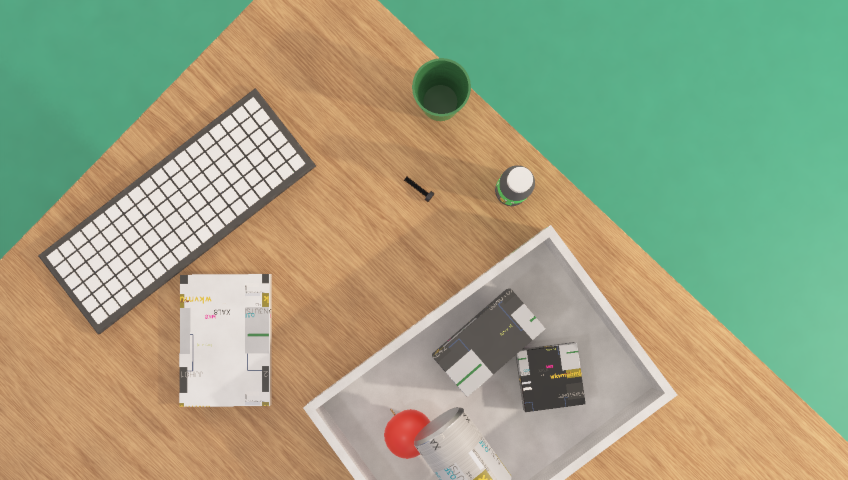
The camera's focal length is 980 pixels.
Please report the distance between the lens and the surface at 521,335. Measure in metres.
~1.22 m.
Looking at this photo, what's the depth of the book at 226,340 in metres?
~1.27 m.
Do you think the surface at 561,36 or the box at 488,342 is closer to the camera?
The box at 488,342.
